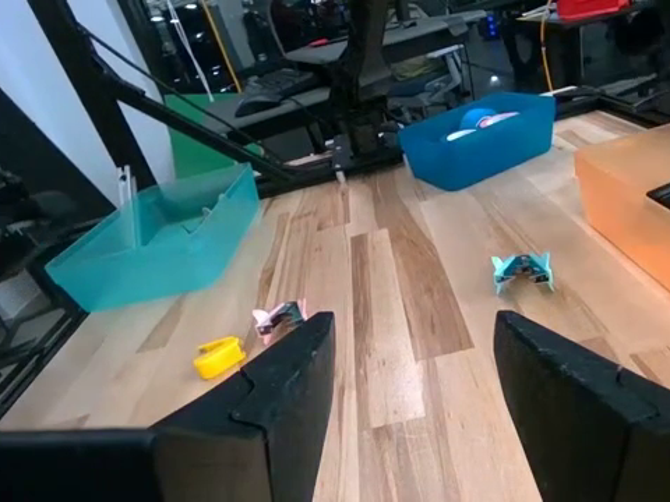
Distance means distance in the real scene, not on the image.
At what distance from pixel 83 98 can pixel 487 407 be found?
67.7 centimetres

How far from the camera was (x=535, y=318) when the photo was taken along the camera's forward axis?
319 mm

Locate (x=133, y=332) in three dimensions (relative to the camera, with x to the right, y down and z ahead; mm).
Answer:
(-206, 84, 484)

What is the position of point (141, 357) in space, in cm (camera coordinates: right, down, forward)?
(-17.8, 10.0, 43.8)

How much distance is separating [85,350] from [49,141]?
10.605 ft

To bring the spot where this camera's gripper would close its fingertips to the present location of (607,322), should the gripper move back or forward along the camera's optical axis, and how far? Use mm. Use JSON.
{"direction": "forward", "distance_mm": 186}

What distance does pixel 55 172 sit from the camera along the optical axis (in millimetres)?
3120

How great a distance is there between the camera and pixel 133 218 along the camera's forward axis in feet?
2.304

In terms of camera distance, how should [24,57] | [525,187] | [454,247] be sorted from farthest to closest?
[24,57] > [525,187] > [454,247]

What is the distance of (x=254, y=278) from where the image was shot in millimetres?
514

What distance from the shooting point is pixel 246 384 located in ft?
0.233

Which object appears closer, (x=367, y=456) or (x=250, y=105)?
(x=367, y=456)

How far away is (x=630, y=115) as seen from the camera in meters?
0.597

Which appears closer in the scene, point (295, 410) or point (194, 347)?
point (295, 410)

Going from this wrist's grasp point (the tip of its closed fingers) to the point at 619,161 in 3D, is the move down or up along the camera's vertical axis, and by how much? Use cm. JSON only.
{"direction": "up", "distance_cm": 10.3}

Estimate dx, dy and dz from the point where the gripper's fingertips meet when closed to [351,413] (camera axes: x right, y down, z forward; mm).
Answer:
(-10, 88, 190)

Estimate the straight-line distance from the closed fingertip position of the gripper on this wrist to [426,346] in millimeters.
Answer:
234

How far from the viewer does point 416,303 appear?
381 millimetres

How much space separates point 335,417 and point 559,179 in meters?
0.384

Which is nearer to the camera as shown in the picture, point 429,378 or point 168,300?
point 429,378

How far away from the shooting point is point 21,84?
123.91 inches

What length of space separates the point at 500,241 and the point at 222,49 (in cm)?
346.8

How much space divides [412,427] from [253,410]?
0.233m

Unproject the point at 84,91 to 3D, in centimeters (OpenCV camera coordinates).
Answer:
(-34.9, -22.4, 66.7)

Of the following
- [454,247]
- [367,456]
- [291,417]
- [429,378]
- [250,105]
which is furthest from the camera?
[250,105]

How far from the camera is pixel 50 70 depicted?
3.255 meters

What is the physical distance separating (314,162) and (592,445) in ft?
2.446
